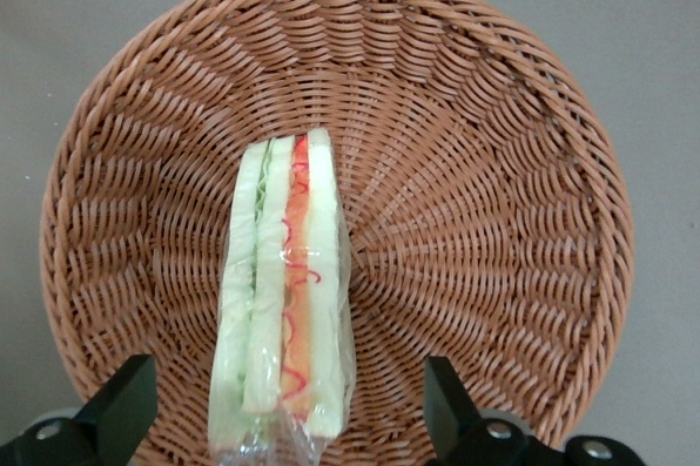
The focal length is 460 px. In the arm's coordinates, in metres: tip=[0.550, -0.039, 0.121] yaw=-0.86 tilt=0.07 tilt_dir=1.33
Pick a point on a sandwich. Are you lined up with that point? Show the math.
Sandwich: pixel (283, 317)
Going straight down, the gripper lands at: (294, 359)
Offset right in the picture ≈ -0.005 m
Offset up in the picture ≈ 0.012 m
Picture right, in the arm's axes = (cos(yaw), sin(yaw)) = (cos(-0.86), sin(-0.86)) = (0.652, -0.758)
Picture up, in the arm's axes = (-sin(yaw), cos(yaw)) = (0.758, 0.652)
Move = offset right × picture right + offset up × picture up = -0.005 × (0.652, -0.758) + 0.012 × (0.758, 0.652) = (0.006, 0.012) m
Target = tip + move = (0.550, -0.039) + (0.006, 0.012) = (0.556, -0.027) m
Length of the move = √(0.006² + 0.012²) = 0.013 m
Lined up (within 0.02 m)? 0.013 < 0.02, so yes
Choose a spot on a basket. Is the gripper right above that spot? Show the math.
Basket: pixel (477, 198)
Going straight down, the gripper lands at: (294, 359)
Offset right in the picture ≈ 0.093 m
Offset up in the picture ≈ 0.051 m
Picture right, in the arm's axes = (cos(yaw), sin(yaw)) = (cos(-0.86), sin(-0.86)) = (0.652, -0.758)
Picture up, in the arm's axes = (-sin(yaw), cos(yaw)) = (0.758, 0.652)
Move = offset right × picture right + offset up × picture up = 0.093 × (0.652, -0.758) + 0.051 × (0.758, 0.652) = (0.099, -0.037) m
Target = tip + move = (0.550, -0.039) + (0.099, -0.037) = (0.649, -0.076) m
Length of the move = √(0.099² + (-0.037)²) = 0.106 m
Lined up (within 0.02 m)? 0.106 ≥ 0.02, so no
